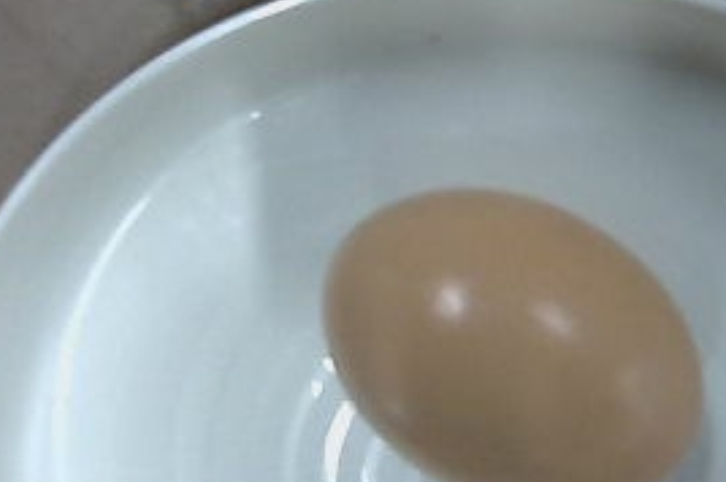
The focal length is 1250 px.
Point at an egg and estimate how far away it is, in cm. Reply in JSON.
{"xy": [510, 347], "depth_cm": 19.4}
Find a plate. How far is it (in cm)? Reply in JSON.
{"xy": [120, 296], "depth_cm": 20.1}
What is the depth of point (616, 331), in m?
0.19
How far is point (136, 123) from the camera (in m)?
0.18
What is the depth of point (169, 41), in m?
0.19
